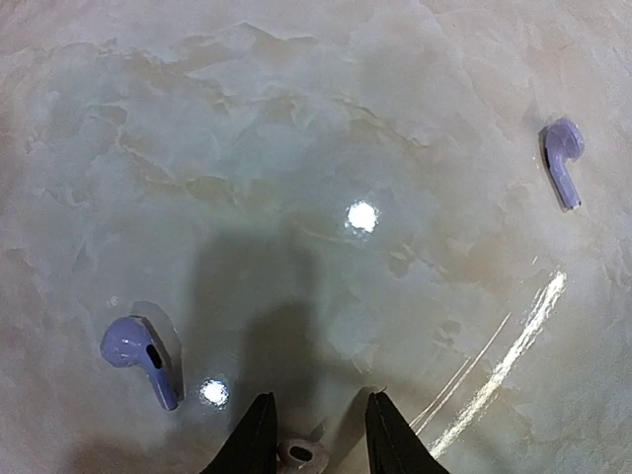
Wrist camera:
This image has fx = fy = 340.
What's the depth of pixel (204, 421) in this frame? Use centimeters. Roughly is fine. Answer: Approximately 9 cm.
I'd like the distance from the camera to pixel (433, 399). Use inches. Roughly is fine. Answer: Pixel (433, 399) sits about 4 in away.
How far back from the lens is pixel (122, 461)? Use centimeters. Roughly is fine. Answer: It's about 9 cm away.
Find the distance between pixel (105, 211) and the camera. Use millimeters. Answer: It's 98 mm away.
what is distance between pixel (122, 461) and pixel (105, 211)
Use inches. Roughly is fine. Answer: I get 4 in.
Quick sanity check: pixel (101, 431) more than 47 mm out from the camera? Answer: yes
